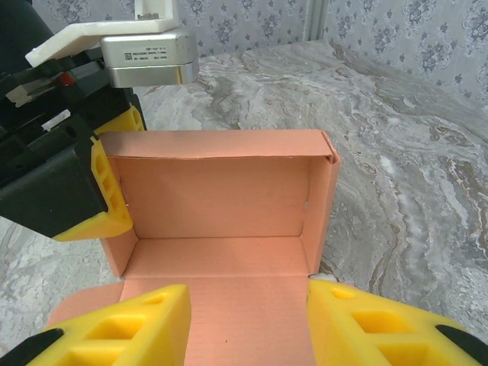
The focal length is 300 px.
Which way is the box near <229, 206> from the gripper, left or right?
Left.
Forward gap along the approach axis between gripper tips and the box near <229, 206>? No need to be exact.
Approx. 0.13 m.
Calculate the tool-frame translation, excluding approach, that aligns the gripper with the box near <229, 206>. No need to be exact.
Left: 0.01 m and down: 0.04 m.
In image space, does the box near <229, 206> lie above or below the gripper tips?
Above.
